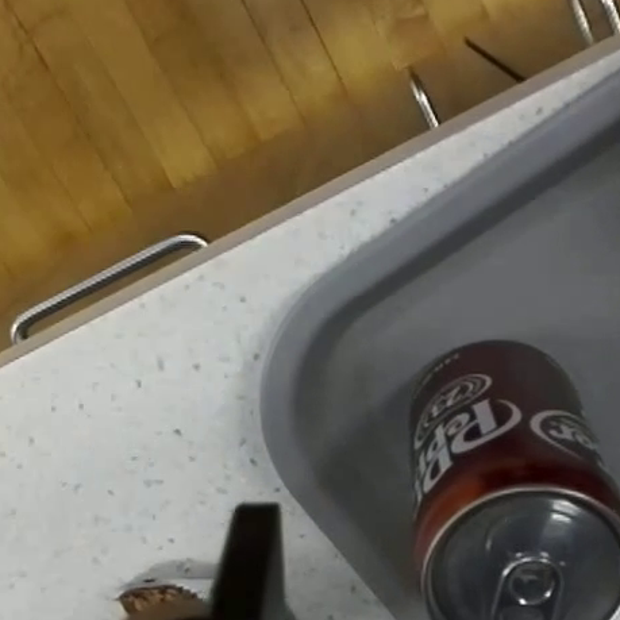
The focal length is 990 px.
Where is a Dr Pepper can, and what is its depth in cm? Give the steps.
Pixel: (524, 528)
Opposite edges: (414, 538), (607, 474)
Size in pixels = √((607 - 414)² + (538 - 474)²) = 203 px
True size ≈ 5.1 cm
Distance from the camera = focal length · true size / size in pixels = 990 · 5.1 / 203 = 24.9 cm
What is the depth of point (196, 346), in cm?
33.2
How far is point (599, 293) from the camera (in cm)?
31.9
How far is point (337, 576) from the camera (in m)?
0.367
